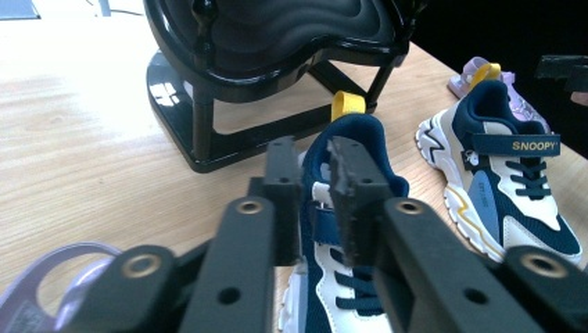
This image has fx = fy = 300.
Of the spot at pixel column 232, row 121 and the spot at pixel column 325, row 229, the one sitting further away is the spot at pixel column 232, row 121.
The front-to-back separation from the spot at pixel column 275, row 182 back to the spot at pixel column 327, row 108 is 29.7 cm.
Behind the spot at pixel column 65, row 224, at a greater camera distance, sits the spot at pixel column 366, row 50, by 7.5 cm.
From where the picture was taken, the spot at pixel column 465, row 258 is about 5.8 cm away.
